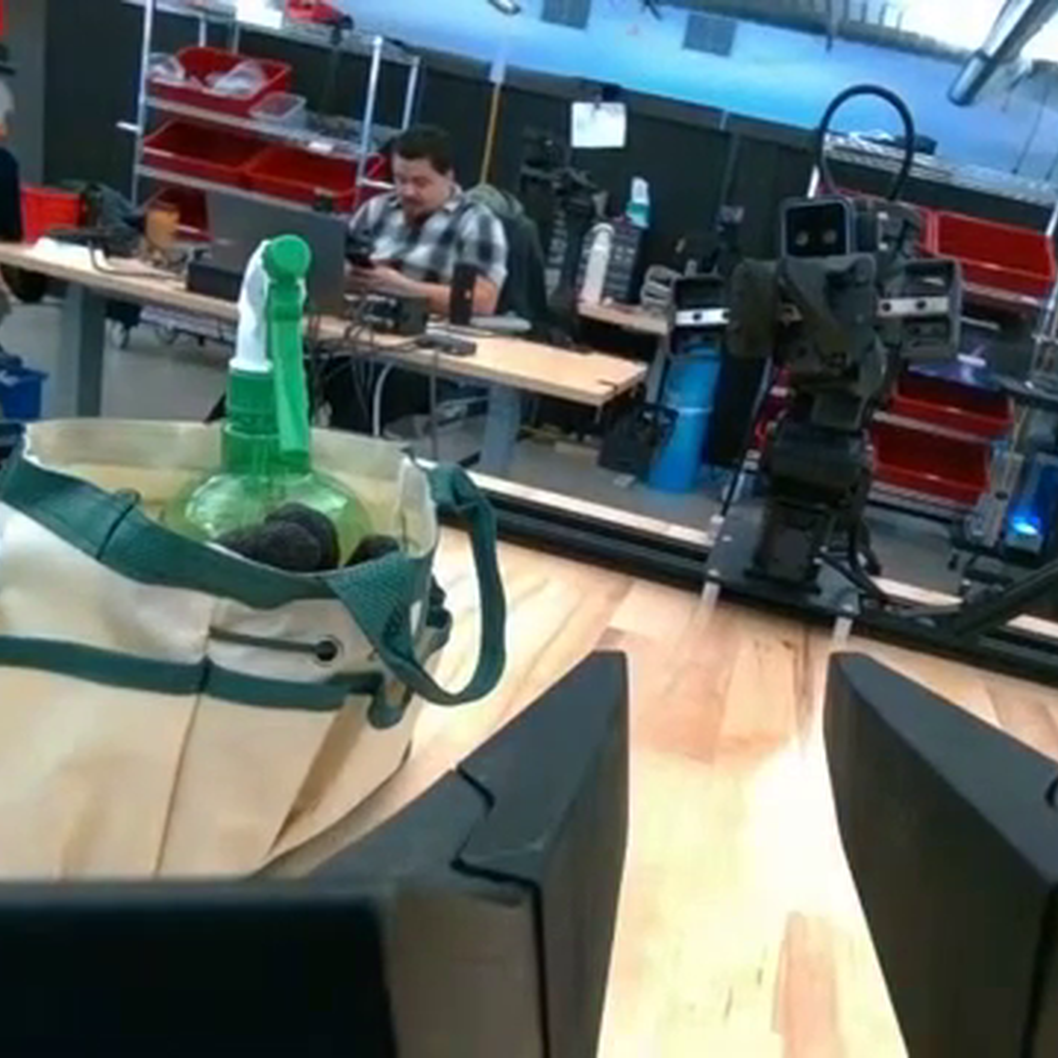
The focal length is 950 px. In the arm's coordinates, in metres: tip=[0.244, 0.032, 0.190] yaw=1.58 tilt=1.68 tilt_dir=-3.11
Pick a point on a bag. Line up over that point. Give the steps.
Bag: at (163, 686)
Going straight down, the gripper lands: below the picture
Gap right in the picture ~ -0.134 m
Gap up in the picture ~ 0.162 m
Picture right, in the arm's axes = (cos(yaw), sin(yaw)) = (cos(1.58), sin(1.58)) = (-0.009, 1.000)
Picture up, in the arm's axes = (-sin(yaw), cos(yaw)) = (-1.000, -0.009)
Move = gap right * picture right + gap up * picture up = -0.134 * (-0.009, 1.000) + 0.162 * (-1.000, -0.009) = (-0.161, -0.135) m
Goal = tip + move = (0.244, 0.032) + (-0.161, -0.135) = (0.083, -0.103) m
Distance to move = sqrt((-0.161)**2 + (-0.135)**2) = 0.210 m
Lined up before moving (within 0.02 m)? 0.210 >= 0.02, so no
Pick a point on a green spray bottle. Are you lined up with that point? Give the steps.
Green spray bottle: at (268, 480)
Going straight down, the gripper lands: below the picture
Gap right in the picture ~ -0.147 m
Gap up in the picture ~ 0.260 m
Picture right, in the arm's axes = (cos(yaw), sin(yaw)) = (cos(1.58), sin(1.58)) = (-0.009, 1.000)
Picture up, in the arm's axes = (-sin(yaw), cos(yaw)) = (-1.000, -0.009)
Move = gap right * picture right + gap up * picture up = -0.147 * (-0.009, 1.000) + 0.260 * (-1.000, -0.009) = (-0.259, -0.149) m
Goal = tip + move = (0.244, 0.032) + (-0.259, -0.149) = (-0.015, -0.117) m
Distance to move = sqrt((-0.259)**2 + (-0.149)**2) = 0.299 m
Lined up (within 0.02 m)? 0.299 >= 0.02, so no
